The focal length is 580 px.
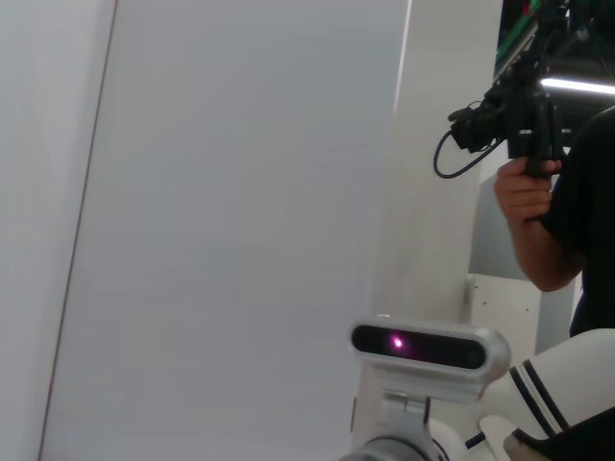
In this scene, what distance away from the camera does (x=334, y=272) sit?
0.708m

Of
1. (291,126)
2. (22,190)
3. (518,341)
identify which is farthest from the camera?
(518,341)

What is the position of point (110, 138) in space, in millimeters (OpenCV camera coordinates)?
(-247, -123, 766)

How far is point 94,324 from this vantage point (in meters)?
0.735

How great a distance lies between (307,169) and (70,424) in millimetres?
427

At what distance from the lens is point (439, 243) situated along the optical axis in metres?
1.549

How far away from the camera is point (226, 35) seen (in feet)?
2.515

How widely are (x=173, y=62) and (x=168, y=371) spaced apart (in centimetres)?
39.6

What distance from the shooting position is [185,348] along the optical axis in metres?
0.719

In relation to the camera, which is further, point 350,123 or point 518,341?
point 518,341

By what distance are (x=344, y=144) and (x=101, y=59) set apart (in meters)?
0.343

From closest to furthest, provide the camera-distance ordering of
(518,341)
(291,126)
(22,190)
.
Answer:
(22,190) → (291,126) → (518,341)

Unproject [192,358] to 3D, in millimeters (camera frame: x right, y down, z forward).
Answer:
(-132, 154, 716)

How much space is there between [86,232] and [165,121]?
6.91 inches

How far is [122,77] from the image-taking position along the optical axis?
2.548 feet

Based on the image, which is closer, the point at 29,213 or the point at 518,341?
the point at 29,213

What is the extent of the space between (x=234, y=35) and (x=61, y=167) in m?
0.276

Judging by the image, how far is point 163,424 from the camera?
2.339 feet

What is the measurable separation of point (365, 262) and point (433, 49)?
1.070 meters

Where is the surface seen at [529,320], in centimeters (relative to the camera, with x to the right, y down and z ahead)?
(62.7, 23.9, 161.6)

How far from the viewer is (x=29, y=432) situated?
703mm

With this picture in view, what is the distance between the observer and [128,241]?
2.440ft

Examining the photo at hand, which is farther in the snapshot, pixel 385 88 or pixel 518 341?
pixel 518 341
